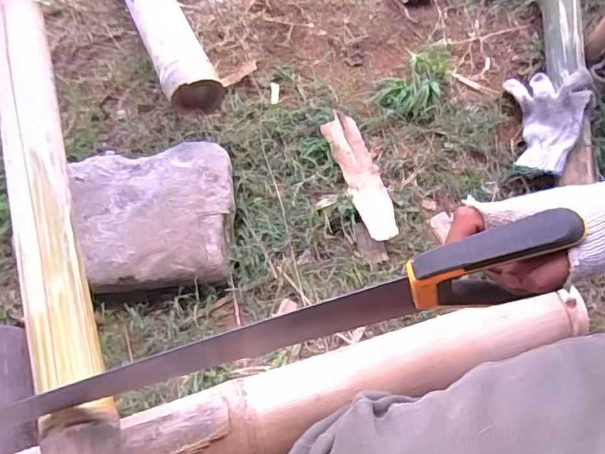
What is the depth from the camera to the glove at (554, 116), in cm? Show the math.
Edges: (543, 73), (543, 173)
Real size parallel to the image plane ≈ 15.1 cm
Size in pixels = 173 - 73 = 100 px
Focal length ≈ 510 px
Depth = focal length · real size / size in pixels = 510 · 15.1 / 100 = 77.0 cm
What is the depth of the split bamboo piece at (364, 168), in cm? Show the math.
Edges: (334, 111), (390, 239)
Real size parallel to the image plane ≈ 20.6 cm
Size in pixels = √((390 - 334)² + (239 - 111)²) = 140 px
Depth = focal length · real size / size in pixels = 510 · 20.6 / 140 = 75.0 cm
